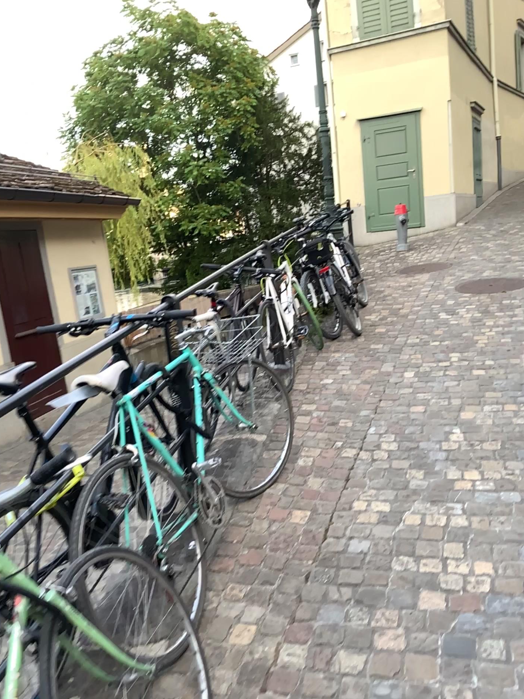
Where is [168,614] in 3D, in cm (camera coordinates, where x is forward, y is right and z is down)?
(208, -33, 93)

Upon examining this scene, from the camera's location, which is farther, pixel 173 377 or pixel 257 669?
pixel 173 377

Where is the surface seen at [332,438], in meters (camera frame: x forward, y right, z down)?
(3.43, 0.41, 0.52)

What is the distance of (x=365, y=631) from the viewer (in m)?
1.97

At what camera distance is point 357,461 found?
10.3 ft

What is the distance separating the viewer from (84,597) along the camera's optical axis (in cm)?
171

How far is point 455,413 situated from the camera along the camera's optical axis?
3545 millimetres

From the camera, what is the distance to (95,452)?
1.95 m

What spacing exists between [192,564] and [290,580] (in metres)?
0.39

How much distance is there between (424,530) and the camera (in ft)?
8.06

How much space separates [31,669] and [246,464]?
1.58 metres

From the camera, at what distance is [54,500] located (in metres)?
1.80

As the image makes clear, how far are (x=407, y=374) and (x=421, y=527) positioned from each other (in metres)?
1.91

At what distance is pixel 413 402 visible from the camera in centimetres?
379

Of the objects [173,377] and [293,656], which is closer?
[293,656]

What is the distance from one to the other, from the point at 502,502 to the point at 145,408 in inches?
62.5

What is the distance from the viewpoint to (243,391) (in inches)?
123

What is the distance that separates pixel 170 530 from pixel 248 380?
1.07 m

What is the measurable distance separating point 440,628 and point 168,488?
3.40 ft

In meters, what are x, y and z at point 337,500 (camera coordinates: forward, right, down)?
(2.79, 0.36, 0.71)
